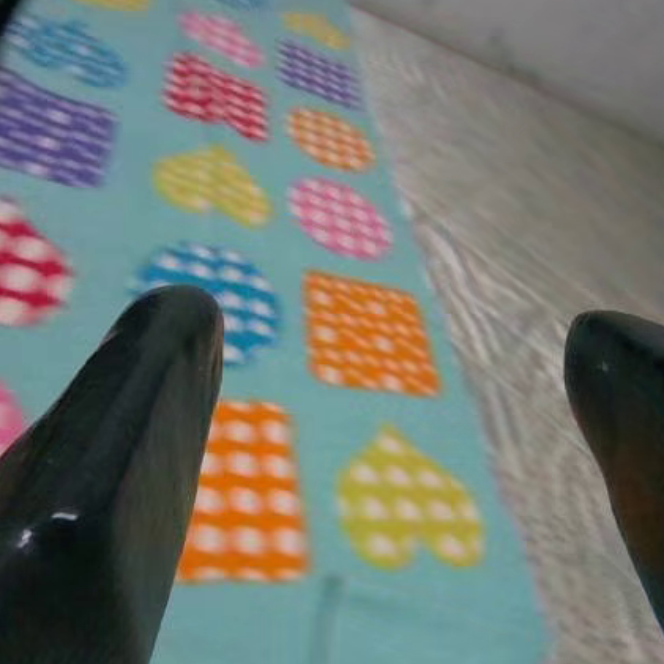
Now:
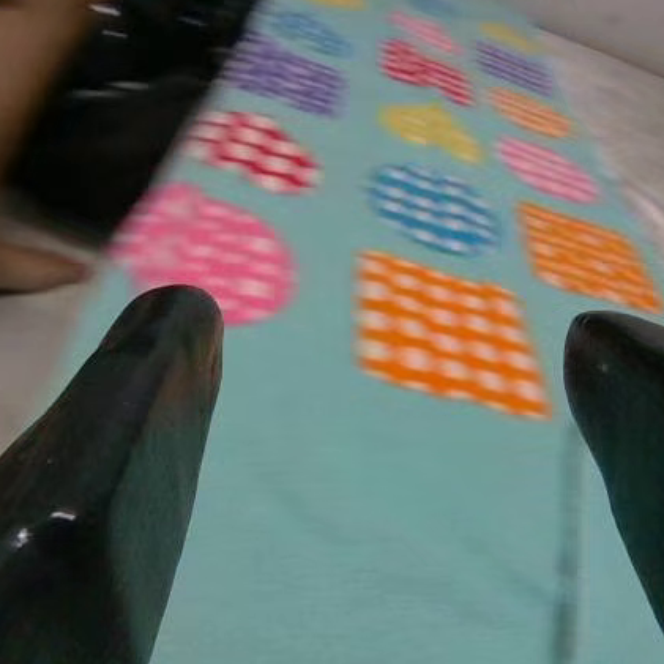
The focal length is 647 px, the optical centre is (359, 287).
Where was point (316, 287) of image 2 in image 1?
hidden
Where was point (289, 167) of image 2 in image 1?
[32, 281]
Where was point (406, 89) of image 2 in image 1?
[191, 126]
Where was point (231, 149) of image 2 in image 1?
out of view
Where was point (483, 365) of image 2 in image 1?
[243, 519]
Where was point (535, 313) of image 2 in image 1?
[307, 430]
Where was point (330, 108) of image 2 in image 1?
[94, 171]
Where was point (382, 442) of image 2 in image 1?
out of view
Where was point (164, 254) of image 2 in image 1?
out of view
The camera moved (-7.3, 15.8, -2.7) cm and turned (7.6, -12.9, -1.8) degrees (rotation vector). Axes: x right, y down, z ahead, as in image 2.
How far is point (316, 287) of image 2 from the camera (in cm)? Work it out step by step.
Match in image 1: hidden, so can't triangulate
Estimated depth ≈ 44.2 cm
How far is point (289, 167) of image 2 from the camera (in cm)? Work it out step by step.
Match in image 1: (32, 281)
Lens distortion: small
With the camera's turn undone = (32, 281) rotated by (-7.6, 12.9, 1.8) degrees = (196, 357)
Parallax in y = 357 - 167 = 190 px
Pixels from centre = 357 - 287 = 70 px
Depth = (focal length * move down - pixels from centre * move ahead) / parallax = (647 * 15.8 - 70 * (-2.7)) / 190 = (10222.6 - (-189)) / 190 = 10411.6 / 190 = 54.8 cm
